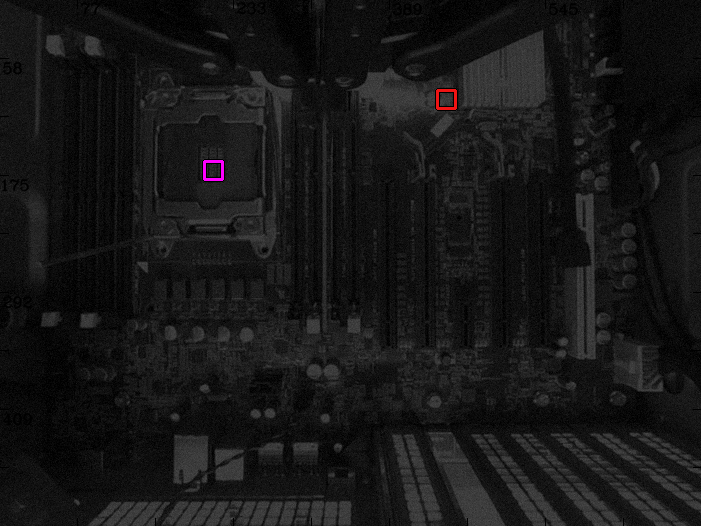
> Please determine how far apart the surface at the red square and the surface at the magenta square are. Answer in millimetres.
134
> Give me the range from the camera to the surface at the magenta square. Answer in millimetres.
235
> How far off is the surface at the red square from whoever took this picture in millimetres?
237
